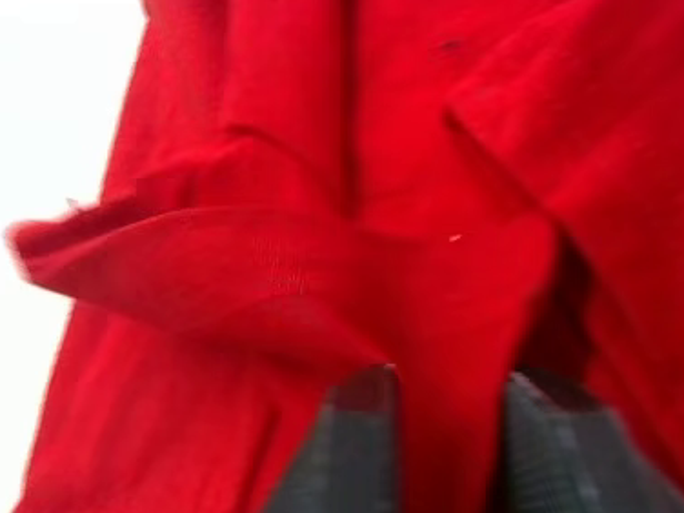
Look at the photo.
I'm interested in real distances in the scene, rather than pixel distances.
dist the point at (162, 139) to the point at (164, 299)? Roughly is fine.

6 centimeters

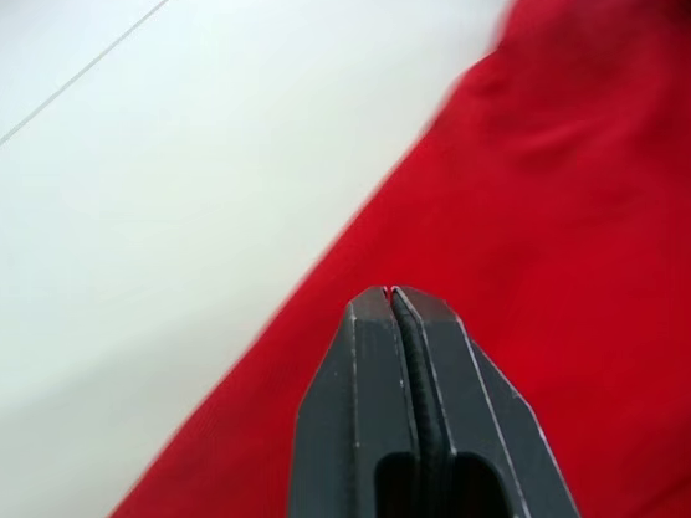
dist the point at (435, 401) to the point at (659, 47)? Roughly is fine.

20 centimeters

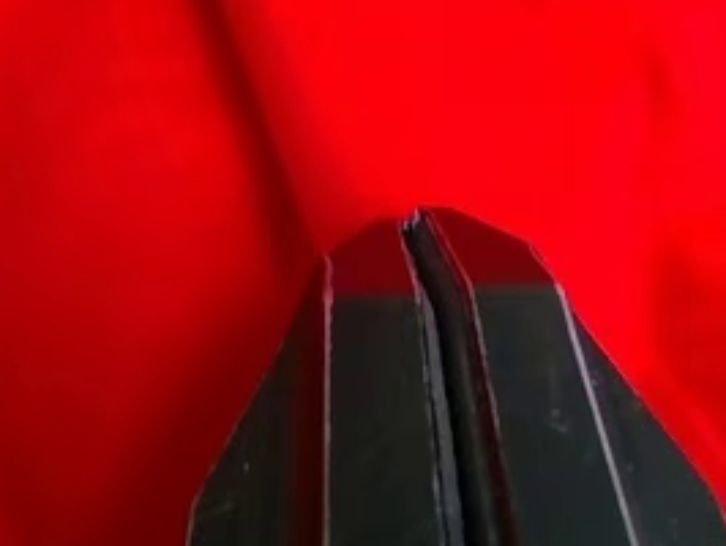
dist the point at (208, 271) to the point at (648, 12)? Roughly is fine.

6 centimeters

